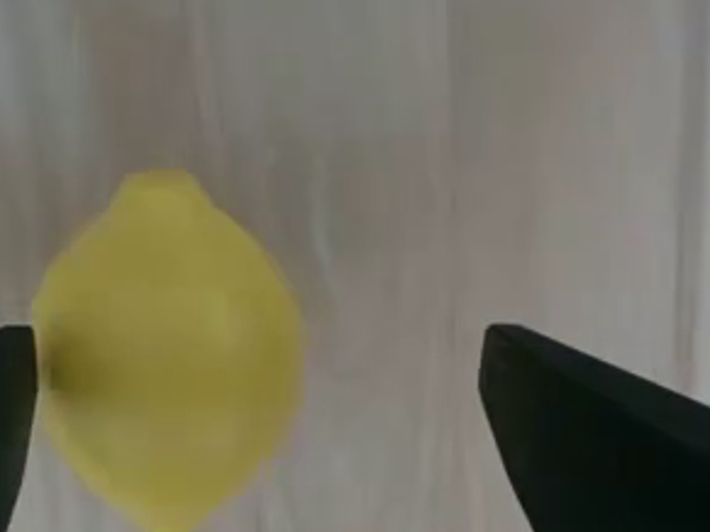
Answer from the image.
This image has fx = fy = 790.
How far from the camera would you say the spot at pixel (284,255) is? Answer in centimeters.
15

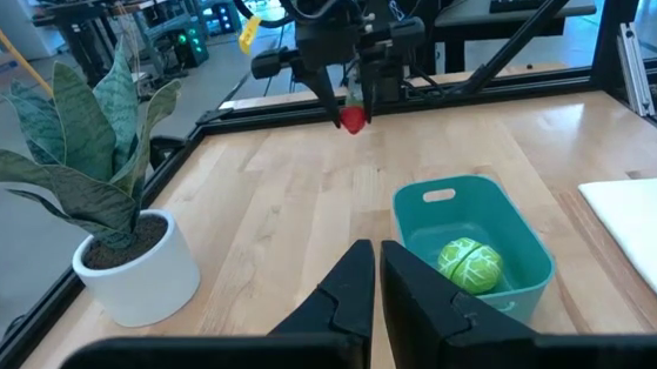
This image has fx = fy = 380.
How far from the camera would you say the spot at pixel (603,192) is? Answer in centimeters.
40

